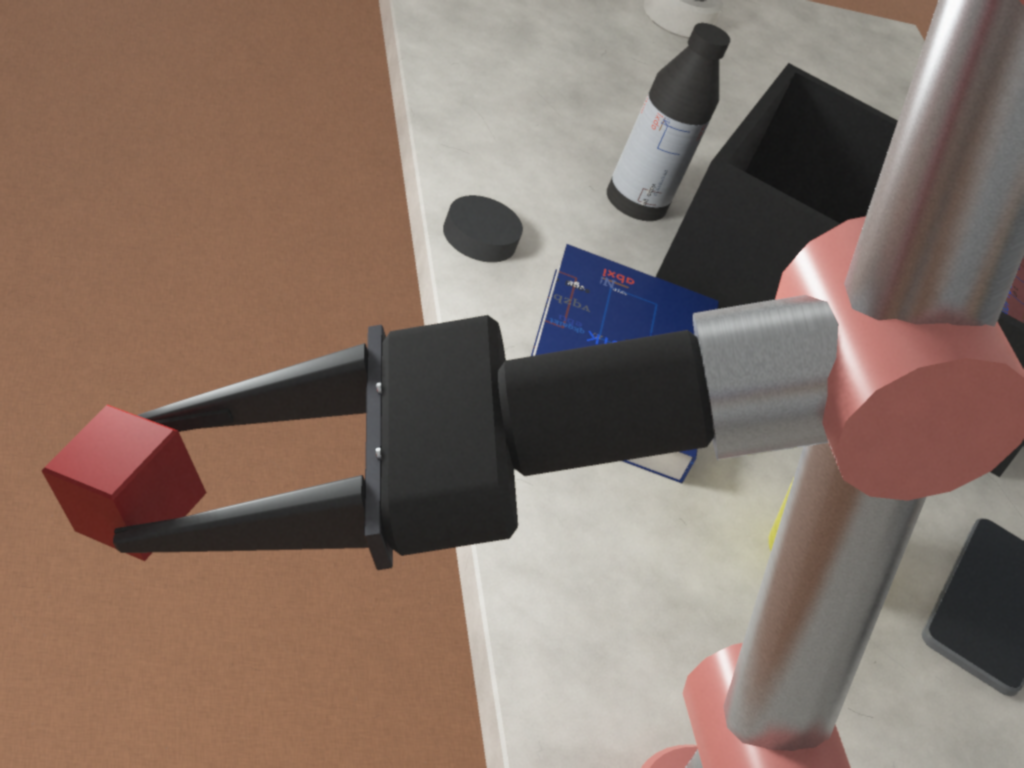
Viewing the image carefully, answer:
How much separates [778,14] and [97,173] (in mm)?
952

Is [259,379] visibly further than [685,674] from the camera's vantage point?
No

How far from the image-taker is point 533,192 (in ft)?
4.192

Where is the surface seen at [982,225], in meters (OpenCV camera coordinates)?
(0.151, -0.051, 0.512)

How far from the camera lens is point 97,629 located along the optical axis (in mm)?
1601

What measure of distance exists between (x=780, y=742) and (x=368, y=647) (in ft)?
3.217

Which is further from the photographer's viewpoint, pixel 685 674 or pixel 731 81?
pixel 731 81

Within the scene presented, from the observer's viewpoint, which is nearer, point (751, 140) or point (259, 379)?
point (259, 379)

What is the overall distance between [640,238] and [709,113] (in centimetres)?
11.4

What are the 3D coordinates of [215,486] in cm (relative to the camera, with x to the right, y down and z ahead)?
(-33.2, 11.5, 178.5)

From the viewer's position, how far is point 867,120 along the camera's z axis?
1.299 meters

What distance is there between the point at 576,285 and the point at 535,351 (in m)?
0.071

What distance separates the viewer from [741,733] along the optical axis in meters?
0.769

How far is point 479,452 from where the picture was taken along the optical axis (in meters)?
0.556

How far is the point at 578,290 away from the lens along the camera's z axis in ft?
3.798

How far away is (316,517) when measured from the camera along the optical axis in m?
0.555

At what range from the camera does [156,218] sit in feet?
6.839
